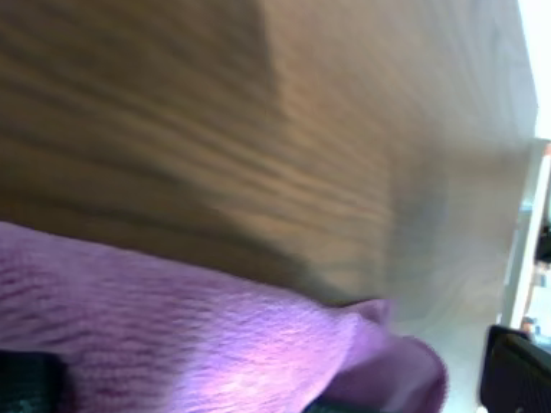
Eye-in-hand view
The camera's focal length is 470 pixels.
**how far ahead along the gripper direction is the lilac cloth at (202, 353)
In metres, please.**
around 0.010 metres

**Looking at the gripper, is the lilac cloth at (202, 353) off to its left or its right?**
left

